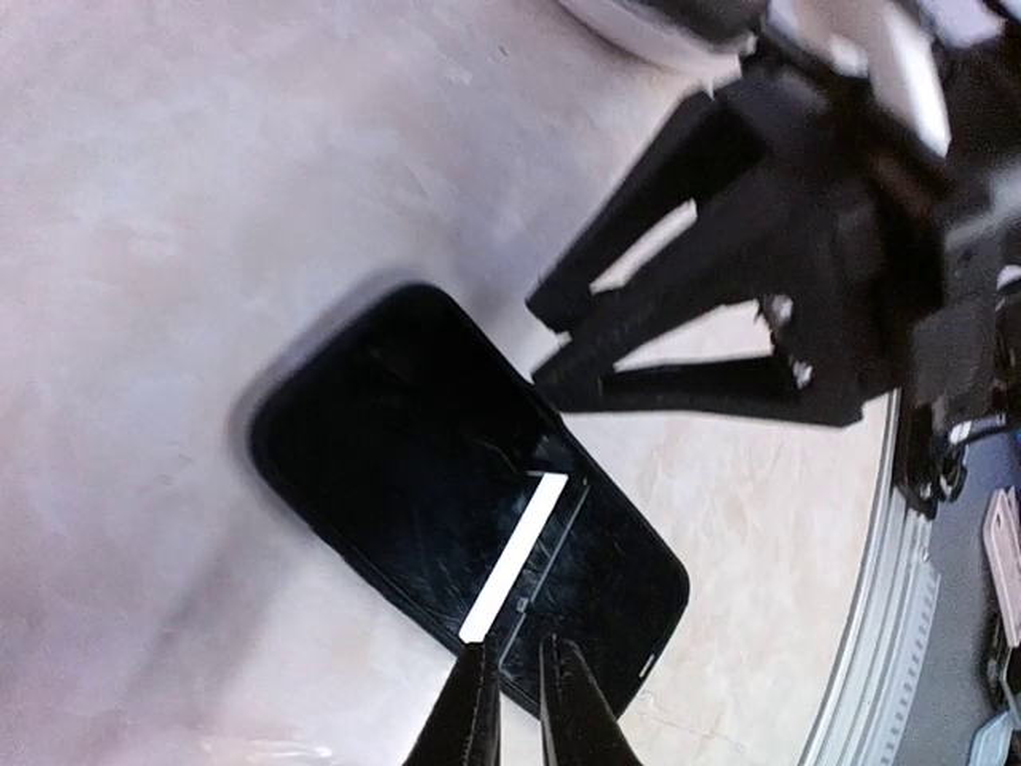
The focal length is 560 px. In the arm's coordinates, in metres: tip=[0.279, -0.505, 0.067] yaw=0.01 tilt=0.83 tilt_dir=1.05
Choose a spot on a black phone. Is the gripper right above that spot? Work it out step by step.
Black phone: pixel (406, 442)
Where the gripper would land: (418, 617)
Gap right in the picture ≈ -0.003 m
Gap up in the picture ≈ 0.048 m
Picture right, in the arm's axes = (cos(yaw), sin(yaw)) = (cos(0.01), sin(0.01)) = (1.000, 0.010)
Picture up, in the arm's axes = (-sin(yaw), cos(yaw)) = (-0.010, 1.000)
Move = gap right × picture right + gap up × picture up = -0.003 × (1.000, 0.010) + 0.048 × (-0.010, 1.000) = (-0.003, 0.048) m
Goal = tip + move = (0.279, -0.505) + (-0.003, 0.048) = (0.276, -0.457) m
Distance to move = √((-0.003)² + 0.048²) = 0.048 m
Lined up (within 0.02 m)? 0.048 ≥ 0.02, so no
